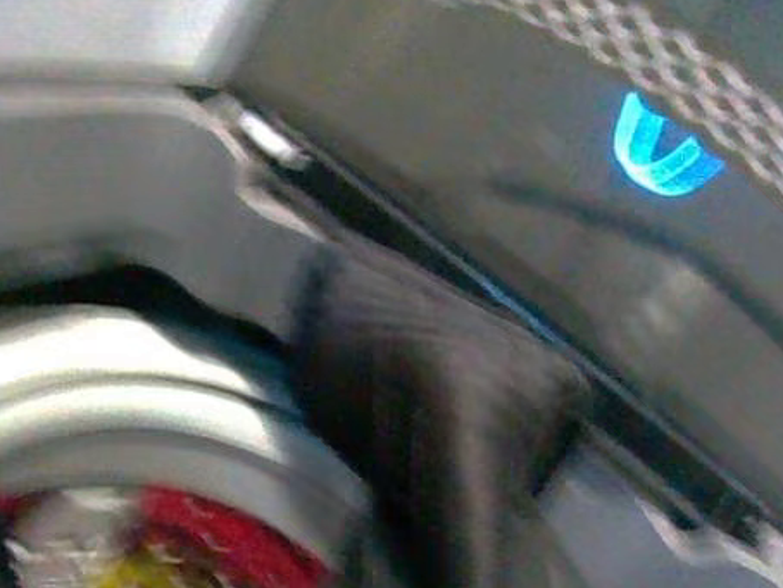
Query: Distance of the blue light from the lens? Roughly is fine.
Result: 329 mm
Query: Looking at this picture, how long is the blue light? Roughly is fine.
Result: 50 mm
